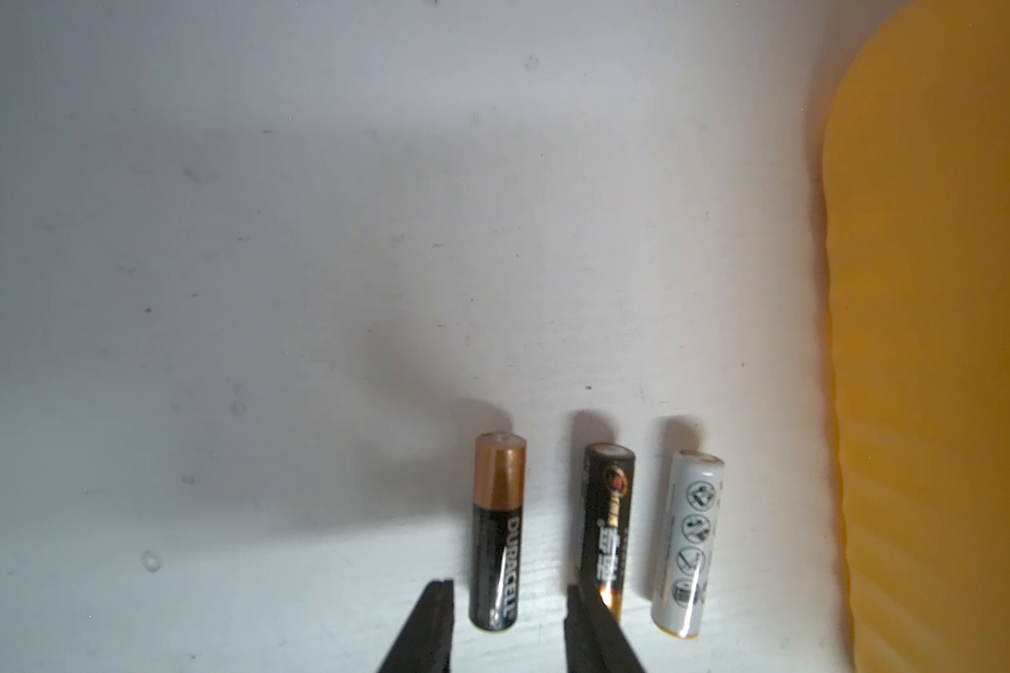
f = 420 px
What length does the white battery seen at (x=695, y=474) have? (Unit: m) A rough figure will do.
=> It measures roughly 0.05 m.
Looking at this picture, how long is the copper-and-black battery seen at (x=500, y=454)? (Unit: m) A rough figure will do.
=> It measures roughly 0.05 m.
